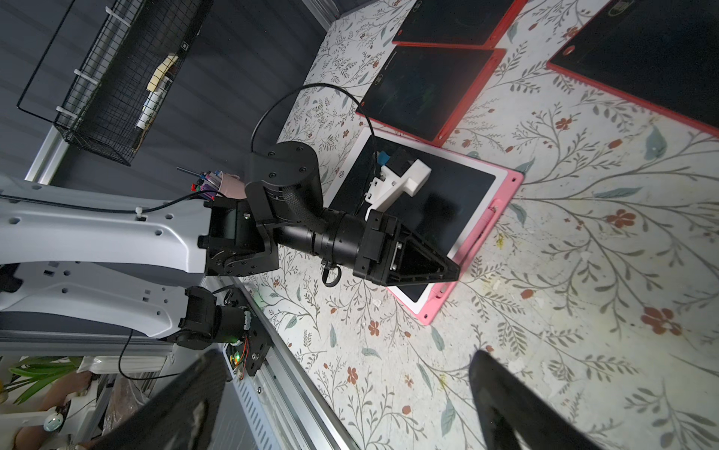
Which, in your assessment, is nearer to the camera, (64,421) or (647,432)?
(647,432)

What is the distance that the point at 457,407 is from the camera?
24.4 cm

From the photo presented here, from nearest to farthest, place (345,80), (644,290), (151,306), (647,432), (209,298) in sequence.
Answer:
(647,432) < (644,290) < (151,306) < (209,298) < (345,80)

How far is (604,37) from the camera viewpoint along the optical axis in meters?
0.26

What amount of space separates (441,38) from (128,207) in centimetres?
48.1

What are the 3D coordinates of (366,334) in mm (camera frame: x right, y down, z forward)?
(24, 139, 332)

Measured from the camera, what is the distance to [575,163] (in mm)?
245

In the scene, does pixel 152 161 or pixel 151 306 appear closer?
pixel 151 306

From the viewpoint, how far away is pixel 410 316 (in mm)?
302

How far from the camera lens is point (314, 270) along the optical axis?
43.7 centimetres

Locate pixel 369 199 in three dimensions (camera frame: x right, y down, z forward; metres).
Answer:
(0.024, -0.023, 0.293)

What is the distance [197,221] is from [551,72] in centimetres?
41.6

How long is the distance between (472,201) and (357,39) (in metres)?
0.50

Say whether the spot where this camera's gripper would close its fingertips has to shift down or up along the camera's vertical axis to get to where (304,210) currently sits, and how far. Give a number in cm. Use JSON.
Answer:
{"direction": "up", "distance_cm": 5.9}

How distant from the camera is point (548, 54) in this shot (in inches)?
11.64

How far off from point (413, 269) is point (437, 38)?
0.38 metres

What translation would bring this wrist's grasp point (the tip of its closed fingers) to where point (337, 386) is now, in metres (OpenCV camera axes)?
(-0.015, 0.154, 0.239)

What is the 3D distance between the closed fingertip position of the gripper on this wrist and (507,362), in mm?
210

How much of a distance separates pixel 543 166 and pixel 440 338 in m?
0.20

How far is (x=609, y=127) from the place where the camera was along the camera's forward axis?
0.24m

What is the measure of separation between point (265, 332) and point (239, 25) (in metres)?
0.67

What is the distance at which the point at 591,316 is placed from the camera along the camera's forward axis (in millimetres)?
205

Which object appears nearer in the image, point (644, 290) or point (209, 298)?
point (644, 290)

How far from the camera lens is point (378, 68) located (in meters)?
0.51

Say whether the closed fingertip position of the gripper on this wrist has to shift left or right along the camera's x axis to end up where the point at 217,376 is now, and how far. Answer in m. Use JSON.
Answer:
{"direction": "left", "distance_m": 0.043}

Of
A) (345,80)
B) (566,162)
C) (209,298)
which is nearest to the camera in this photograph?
(566,162)

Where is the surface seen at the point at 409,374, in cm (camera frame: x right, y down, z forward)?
(6.8, 16.0, 28.2)
